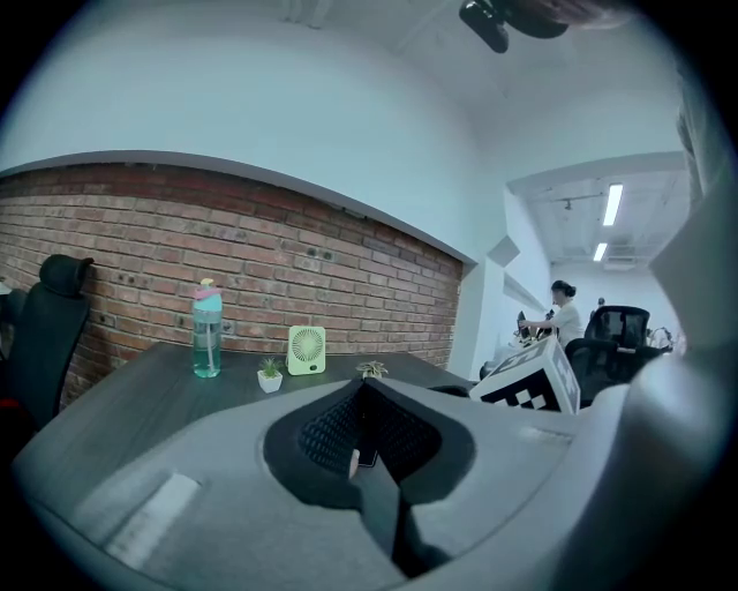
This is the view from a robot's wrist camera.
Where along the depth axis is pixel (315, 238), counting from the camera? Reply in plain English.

The camera's distance to pixel (315, 238) comes out to 0.726 m.

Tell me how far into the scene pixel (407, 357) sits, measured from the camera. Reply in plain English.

Seen from the camera, pixel (407, 357) lies at a depth of 0.931 m.

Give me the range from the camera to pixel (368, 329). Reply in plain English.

From where the picture was taken, pixel (368, 329) is about 0.887 m away.

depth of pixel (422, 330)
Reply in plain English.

The distance from the camera to pixel (422, 330) is 1.091 m.

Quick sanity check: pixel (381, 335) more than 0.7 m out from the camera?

yes

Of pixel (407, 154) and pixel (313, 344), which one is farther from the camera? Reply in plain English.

Between pixel (313, 344) and pixel (407, 154), the greater distance from the camera belongs to pixel (407, 154).

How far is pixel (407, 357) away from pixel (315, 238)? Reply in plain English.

Taking depth into account, pixel (407, 357) and pixel (315, 238) are 0.779 m apart.

